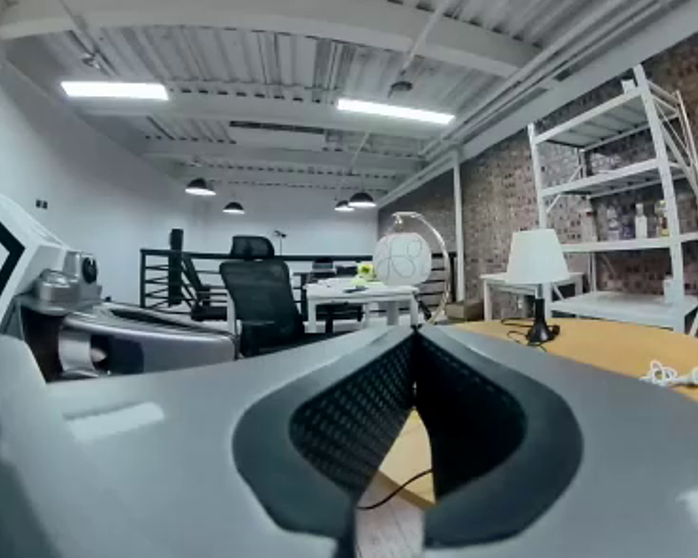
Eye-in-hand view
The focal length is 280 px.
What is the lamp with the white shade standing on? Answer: The wooden-topped table
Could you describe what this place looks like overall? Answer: It is an indoor workspace with a white corrugated ceiling, bright strip lights, hanging dark lamps and a patterned brick-like wall on the right. A black mesh office chair, white furniture, a wooden-topped table with a lamp and a tall white shelving unit fill the room. Grey and black gripper parts take up much of the foreground.
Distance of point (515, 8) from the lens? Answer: 4ft
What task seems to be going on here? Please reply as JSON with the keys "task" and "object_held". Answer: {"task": "unclear; the gripper is near a wooden-topped table but no specific action is evident", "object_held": null}
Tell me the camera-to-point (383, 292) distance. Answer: 7ft
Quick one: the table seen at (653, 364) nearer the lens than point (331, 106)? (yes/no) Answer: yes
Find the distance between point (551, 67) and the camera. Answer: 5ft
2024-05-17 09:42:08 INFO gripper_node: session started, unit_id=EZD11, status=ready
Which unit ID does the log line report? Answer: EZD11
